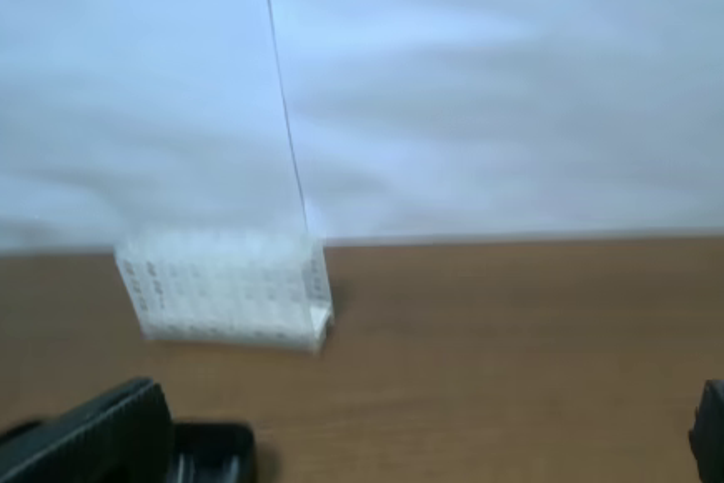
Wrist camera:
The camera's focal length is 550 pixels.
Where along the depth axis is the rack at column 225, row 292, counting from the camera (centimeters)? 48.2
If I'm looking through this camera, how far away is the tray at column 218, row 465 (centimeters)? 36.7
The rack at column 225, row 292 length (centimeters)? 18.5
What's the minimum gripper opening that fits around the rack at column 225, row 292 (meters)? 0.102
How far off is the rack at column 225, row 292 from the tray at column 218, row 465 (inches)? 6.4
